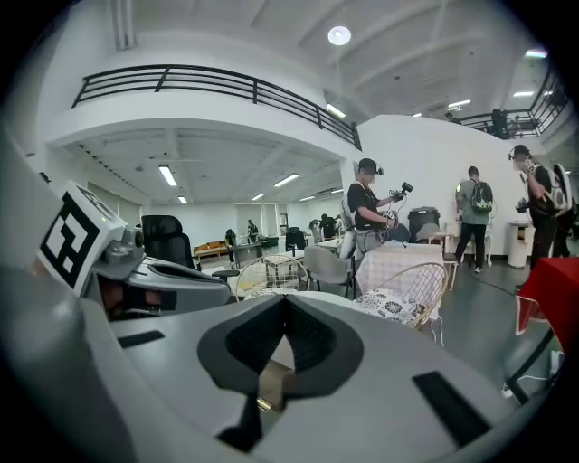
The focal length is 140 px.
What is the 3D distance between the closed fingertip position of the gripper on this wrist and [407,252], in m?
1.327

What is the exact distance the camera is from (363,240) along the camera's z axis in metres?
1.343

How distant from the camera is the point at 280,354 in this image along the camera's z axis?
0.247m

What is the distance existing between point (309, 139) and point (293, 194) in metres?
3.600

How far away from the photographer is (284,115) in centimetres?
188.4

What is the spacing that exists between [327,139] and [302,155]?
29.44 inches

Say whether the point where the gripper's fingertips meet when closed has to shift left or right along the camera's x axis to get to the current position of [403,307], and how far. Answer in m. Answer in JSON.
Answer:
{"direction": "right", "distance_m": 0.645}

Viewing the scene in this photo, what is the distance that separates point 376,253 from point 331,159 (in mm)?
3142

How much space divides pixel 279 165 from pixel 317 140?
4.850ft

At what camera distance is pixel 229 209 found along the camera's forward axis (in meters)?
5.806

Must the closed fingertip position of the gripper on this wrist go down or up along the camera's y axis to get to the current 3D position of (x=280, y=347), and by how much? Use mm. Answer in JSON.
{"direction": "down", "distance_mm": 238}

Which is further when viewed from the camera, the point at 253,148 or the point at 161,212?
the point at 161,212

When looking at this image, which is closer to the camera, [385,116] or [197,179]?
[385,116]

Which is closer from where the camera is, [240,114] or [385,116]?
[240,114]

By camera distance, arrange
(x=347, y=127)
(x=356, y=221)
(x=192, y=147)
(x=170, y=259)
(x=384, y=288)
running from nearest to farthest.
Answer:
(x=170, y=259)
(x=384, y=288)
(x=356, y=221)
(x=192, y=147)
(x=347, y=127)

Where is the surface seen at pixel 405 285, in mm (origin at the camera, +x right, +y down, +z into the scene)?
(912, 445, 821)

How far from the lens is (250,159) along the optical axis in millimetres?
2990

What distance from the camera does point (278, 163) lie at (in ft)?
10.947

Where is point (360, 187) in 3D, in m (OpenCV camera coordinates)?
(0.728, -0.407, 1.252)

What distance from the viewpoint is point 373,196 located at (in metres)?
1.442

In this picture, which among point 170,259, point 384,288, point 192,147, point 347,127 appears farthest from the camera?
point 347,127

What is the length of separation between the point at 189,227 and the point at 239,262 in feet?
9.836

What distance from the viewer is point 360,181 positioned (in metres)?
1.313

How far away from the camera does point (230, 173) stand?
3.549 metres

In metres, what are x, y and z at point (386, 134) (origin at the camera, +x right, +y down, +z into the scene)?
(2.498, -2.380, 2.610)

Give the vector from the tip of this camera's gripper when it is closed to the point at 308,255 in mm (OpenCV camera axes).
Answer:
(196, 197, 1114)

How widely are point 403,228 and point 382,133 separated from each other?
8.633ft
